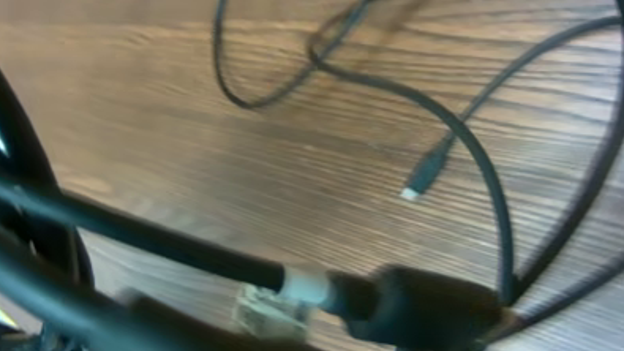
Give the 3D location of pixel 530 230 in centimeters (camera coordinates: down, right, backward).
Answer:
(2.8, 11.2, -27.6)

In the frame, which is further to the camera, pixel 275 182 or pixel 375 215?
pixel 275 182

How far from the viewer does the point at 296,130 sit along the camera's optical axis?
36.3 cm

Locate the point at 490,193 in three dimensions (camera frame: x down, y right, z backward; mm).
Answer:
(10, 95, -286)

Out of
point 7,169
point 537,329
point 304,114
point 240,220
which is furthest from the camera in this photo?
point 240,220

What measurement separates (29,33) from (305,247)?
1.578 feet

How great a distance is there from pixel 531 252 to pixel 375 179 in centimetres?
9.8

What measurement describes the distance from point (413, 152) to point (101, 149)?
35.1cm

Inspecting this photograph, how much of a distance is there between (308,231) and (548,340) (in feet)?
0.522

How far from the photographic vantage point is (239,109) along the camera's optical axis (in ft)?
1.296

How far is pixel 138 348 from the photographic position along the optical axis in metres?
0.072

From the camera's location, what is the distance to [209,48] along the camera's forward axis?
41.1 cm

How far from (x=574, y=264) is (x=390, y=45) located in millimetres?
155

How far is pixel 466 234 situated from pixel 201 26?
264 mm

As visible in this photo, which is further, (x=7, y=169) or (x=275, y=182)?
(x=275, y=182)

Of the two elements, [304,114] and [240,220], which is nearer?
[304,114]

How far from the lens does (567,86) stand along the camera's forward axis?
0.853 ft

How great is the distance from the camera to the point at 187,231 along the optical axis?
446 mm

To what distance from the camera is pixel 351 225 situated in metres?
0.342

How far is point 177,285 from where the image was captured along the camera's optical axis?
18.16 inches

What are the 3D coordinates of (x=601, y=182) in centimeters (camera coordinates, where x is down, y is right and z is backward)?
(0.3, 13.6, -25.5)

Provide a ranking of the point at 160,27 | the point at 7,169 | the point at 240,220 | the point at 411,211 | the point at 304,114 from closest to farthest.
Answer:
the point at 7,169 → the point at 411,211 → the point at 304,114 → the point at 240,220 → the point at 160,27

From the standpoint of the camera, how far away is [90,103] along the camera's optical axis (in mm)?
529
